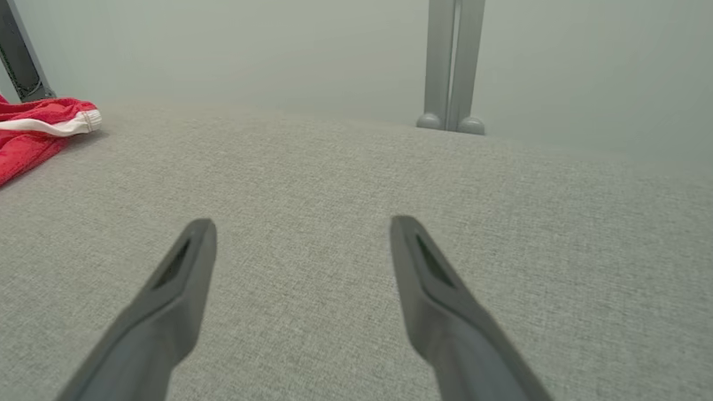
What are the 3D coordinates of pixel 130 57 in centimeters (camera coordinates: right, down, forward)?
(-49.9, -32.1, 90.0)

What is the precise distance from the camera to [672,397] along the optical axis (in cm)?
19.4

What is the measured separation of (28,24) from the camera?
0.944 metres

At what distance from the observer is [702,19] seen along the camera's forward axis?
567 millimetres

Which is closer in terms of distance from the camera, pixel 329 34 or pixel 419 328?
pixel 419 328

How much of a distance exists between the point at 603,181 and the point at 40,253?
401mm

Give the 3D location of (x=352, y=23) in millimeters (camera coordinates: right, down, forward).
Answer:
(-6, -287, 711)

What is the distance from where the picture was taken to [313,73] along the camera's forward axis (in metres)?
0.783

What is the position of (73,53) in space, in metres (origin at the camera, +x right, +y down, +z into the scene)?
(-0.677, -0.357, 0.950)

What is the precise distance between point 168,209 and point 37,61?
1046mm

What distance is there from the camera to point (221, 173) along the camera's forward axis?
1.148 feet

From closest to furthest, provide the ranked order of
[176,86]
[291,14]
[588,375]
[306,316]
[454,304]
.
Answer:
[454,304] → [588,375] → [306,316] → [291,14] → [176,86]

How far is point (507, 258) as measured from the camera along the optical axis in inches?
10.24

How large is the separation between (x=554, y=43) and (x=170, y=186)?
55.3cm

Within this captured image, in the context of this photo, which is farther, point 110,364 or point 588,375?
point 588,375

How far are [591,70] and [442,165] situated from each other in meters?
0.406

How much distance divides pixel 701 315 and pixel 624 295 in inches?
1.25

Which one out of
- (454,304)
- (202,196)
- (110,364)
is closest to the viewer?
(110,364)

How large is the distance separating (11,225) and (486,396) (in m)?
0.372

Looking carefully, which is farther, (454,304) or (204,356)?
(204,356)

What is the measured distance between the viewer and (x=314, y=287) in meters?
0.243

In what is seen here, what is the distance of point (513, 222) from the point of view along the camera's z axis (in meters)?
0.289

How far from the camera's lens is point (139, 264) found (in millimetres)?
262
